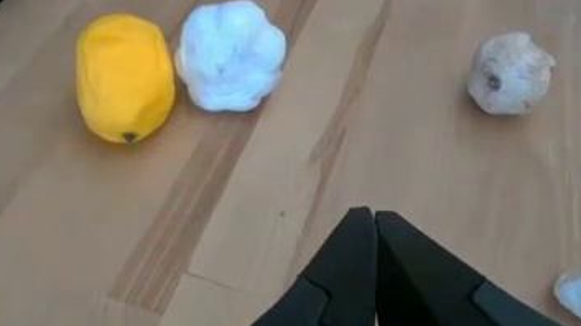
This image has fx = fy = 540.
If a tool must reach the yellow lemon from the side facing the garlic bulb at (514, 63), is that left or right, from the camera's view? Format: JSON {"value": "right"}
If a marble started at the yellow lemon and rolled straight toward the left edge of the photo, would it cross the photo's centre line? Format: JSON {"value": "no"}
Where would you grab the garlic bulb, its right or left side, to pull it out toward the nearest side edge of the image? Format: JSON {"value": "right"}
